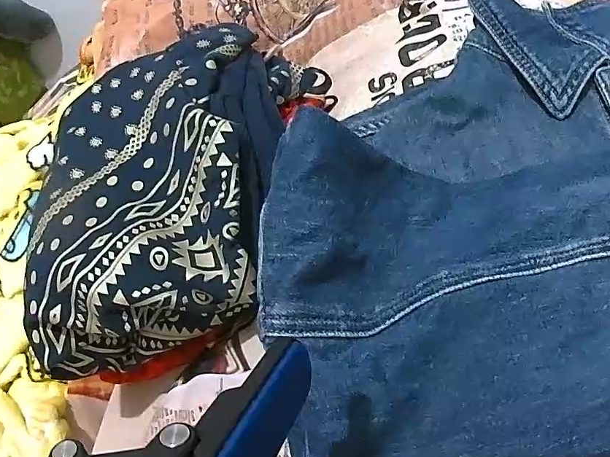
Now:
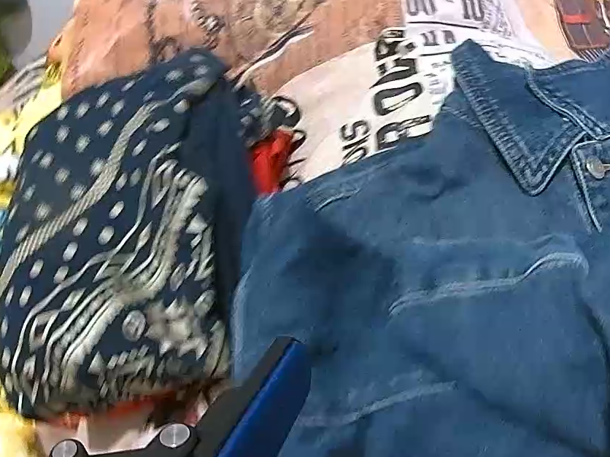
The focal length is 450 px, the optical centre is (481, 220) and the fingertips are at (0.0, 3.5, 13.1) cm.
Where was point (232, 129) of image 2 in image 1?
[261, 86]
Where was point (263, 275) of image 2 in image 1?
[288, 187]
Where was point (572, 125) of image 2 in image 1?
[594, 51]
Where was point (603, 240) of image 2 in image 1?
out of view
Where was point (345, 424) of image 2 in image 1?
[370, 335]
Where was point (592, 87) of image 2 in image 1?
out of view
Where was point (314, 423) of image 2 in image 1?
[339, 337]
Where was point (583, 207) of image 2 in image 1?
out of view
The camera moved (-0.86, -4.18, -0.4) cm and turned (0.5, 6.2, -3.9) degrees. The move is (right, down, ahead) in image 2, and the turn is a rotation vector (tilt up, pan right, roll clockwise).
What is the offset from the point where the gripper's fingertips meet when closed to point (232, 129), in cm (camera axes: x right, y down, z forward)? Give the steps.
Match in image 1: (261, 86)
Lens distortion: too large to triangulate
Depth by eye ≈ 25.2 cm
Right of the camera ≈ -15.9 cm
Down from the camera ≈ -5.8 cm
Offset = (right, down, depth) - fingertips = (-15.9, -5.8, 25.2) - (0.0, 3.5, 13.1) = (-15.9, -9.3, 12.1) cm
Between the fingers? no
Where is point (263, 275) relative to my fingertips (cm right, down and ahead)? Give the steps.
Match in image 1: (288, 187)
Lens distortion: too large to triangulate
Depth by eye ≈ 17.6 cm
Right of the camera ≈ -9.3 cm
Down from the camera ≈ 2.4 cm
Offset = (right, down, depth) - fingertips = (-9.3, 2.4, 17.6) - (0.0, 3.5, 13.1) = (-9.3, -1.1, 4.5) cm
Between the fingers? no
